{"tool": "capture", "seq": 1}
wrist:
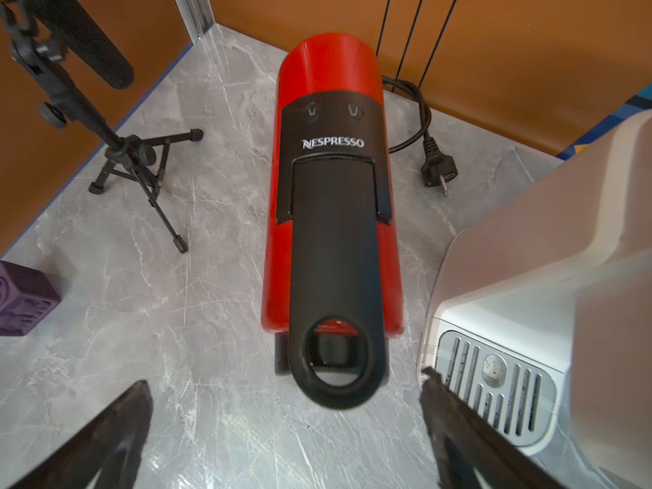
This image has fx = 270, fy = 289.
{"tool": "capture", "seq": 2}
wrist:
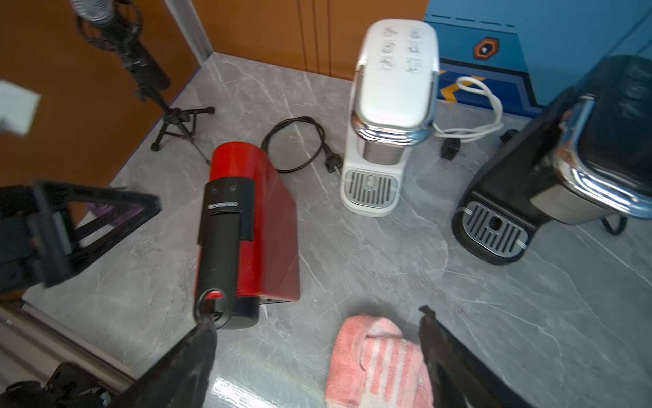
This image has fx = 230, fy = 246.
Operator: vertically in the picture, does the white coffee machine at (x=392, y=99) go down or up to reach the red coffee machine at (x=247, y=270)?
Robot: Down
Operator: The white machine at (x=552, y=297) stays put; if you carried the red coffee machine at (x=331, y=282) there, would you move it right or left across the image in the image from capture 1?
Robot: Right
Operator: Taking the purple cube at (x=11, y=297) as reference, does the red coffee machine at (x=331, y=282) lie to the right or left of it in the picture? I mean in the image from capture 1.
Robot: Right
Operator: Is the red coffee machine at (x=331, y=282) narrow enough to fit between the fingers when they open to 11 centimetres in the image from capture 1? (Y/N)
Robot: Y
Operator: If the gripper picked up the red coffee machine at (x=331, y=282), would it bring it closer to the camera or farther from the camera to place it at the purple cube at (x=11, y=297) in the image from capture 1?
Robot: Farther
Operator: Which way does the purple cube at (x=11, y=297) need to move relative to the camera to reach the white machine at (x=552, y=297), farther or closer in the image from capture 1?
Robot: Closer
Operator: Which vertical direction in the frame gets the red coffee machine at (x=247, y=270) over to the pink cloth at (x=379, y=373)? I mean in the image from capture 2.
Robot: Down
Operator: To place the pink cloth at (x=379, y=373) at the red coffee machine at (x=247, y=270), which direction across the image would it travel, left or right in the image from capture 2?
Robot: Left
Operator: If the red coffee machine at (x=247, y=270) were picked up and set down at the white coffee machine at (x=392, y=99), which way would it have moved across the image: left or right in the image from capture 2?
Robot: Right
